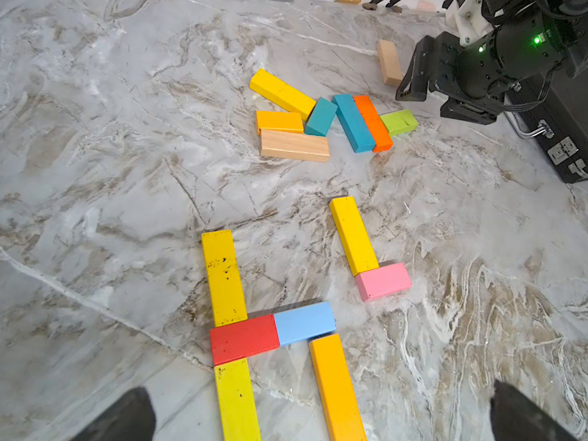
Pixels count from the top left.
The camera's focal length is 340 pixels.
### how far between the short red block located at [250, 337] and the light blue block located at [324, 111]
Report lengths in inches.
Approximately 11.6 inches.

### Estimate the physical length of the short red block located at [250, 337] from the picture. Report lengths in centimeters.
Approximately 5.9 centimeters.

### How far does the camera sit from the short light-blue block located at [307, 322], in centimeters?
Approximately 33.8 centimeters.

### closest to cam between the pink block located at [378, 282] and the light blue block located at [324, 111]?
The pink block.

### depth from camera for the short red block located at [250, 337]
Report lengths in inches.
Approximately 12.4 inches.

